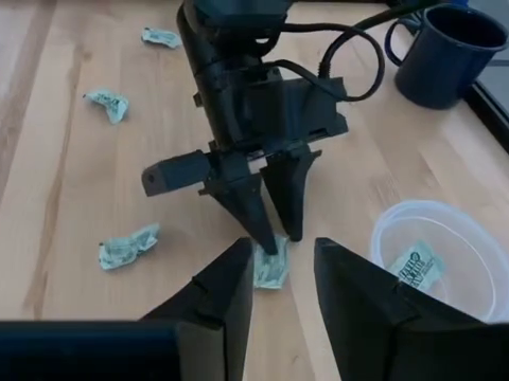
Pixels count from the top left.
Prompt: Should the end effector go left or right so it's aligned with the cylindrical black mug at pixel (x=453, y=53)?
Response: right

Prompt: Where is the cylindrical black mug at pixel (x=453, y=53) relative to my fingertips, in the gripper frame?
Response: 22.0 centimeters to the right; 6.8 centimeters up; 32.1 centimeters forward

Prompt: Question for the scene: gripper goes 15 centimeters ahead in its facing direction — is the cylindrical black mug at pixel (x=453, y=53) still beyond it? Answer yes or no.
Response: yes

